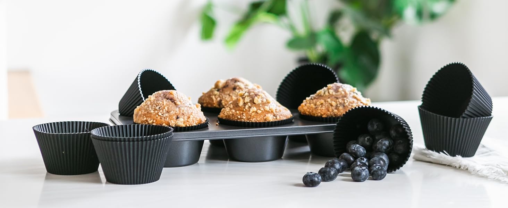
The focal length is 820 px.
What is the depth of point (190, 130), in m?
0.767
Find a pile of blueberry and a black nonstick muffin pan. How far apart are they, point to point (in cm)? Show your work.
Pile of blueberry: at (365, 155), depth ≈ 76.1 cm
Black nonstick muffin pan: at (240, 135), depth ≈ 76.3 cm
Offset in the image plane ≈ 11.8 cm
Depth offset = 76.3 − 76.1 = 0.2 cm
Total distance = √(offset in the image plane² + depth offset²) = √(11.8² + 0.2²) = 11.8 cm
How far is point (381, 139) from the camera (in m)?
0.753
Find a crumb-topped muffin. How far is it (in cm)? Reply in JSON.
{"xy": [254, 108], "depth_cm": 79.1}
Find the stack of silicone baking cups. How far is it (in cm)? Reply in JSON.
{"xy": [455, 111], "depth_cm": 80.8}
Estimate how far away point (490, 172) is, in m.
0.725
